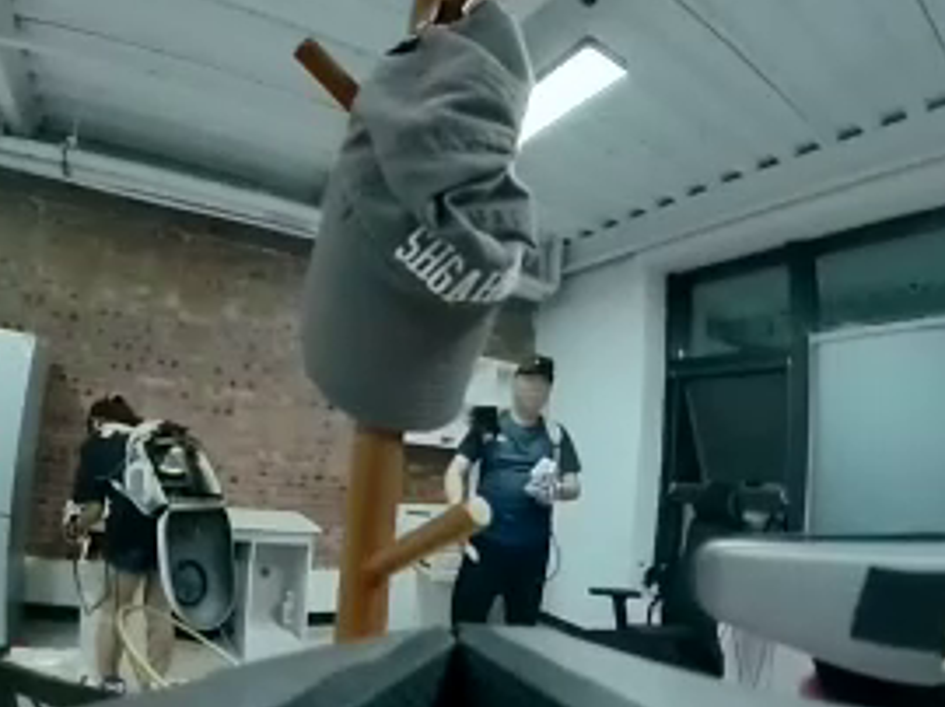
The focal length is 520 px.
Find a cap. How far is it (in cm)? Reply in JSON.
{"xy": [425, 211], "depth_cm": 23.9}
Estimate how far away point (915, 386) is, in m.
2.208
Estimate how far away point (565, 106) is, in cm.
178.0
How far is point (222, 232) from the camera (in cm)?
299.7
